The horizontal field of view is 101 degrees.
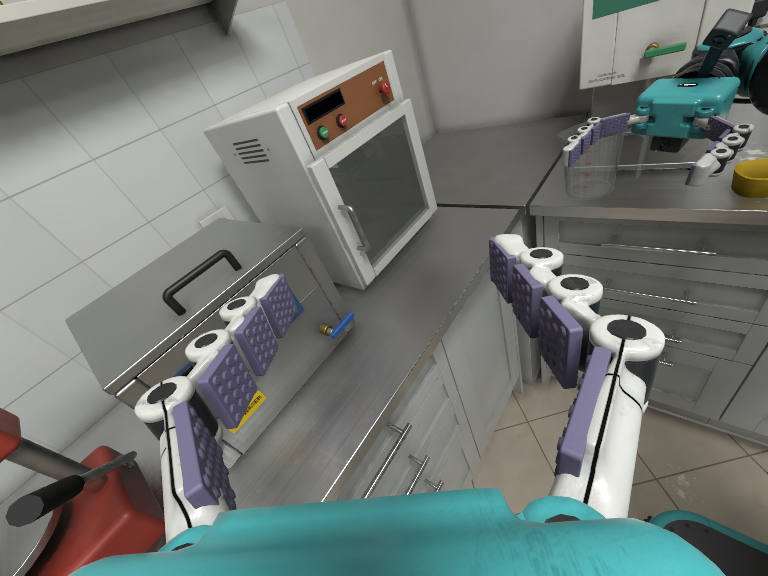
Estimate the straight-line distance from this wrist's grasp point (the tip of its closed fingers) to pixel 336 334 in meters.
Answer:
0.463

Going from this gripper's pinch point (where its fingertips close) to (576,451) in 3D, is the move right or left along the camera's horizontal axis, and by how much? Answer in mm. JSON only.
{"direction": "right", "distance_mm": 33}

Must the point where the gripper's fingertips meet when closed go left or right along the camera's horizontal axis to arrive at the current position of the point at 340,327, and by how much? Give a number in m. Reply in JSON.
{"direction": "left", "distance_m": 0.083}

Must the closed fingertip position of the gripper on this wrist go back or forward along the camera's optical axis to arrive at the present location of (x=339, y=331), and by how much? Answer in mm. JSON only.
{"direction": "forward", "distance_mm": 450}

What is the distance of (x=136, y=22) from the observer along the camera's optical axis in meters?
0.669

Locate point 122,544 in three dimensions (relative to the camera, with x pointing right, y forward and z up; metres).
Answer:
(-0.360, 0.441, -0.353)

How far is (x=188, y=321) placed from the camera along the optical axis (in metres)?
0.434

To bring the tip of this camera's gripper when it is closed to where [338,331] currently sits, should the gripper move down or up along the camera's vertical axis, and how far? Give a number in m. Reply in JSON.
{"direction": "down", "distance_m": 0.083}

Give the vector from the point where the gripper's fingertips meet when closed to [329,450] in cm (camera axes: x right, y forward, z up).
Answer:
(-8.7, 35.5, -25.8)

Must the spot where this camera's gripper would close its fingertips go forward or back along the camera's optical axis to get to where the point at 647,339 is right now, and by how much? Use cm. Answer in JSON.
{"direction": "back", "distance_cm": 7.5}

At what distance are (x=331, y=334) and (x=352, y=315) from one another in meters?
0.056

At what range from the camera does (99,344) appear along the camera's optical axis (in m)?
0.463

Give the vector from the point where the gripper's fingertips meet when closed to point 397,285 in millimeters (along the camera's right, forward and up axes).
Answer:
(31, 611, 4)

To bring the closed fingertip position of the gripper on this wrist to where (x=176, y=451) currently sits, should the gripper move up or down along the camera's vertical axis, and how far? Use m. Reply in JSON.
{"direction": "down", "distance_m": 0.040}

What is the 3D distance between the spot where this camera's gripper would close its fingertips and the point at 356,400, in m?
0.456

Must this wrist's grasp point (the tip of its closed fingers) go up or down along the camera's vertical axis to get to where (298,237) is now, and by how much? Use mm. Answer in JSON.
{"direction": "up", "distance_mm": 83}

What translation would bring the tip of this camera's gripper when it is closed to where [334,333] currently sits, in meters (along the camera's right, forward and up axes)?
(-0.093, 0.442, -0.086)

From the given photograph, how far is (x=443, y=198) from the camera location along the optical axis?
1.014 m
